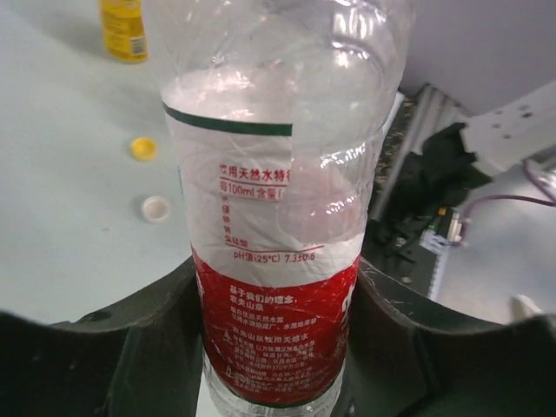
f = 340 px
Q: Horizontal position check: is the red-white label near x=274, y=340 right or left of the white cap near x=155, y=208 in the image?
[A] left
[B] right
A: B
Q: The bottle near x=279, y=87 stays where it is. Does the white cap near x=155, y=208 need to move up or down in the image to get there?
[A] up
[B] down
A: A
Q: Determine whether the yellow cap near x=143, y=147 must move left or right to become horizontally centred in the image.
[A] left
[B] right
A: B
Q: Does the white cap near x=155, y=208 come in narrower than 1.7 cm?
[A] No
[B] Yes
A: A
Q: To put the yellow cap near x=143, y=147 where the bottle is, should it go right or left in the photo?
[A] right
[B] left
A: A
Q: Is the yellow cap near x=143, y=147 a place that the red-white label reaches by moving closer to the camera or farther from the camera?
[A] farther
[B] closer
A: A
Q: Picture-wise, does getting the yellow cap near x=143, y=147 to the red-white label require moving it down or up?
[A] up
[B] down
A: B
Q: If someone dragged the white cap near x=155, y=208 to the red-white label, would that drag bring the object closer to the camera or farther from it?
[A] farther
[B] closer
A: B
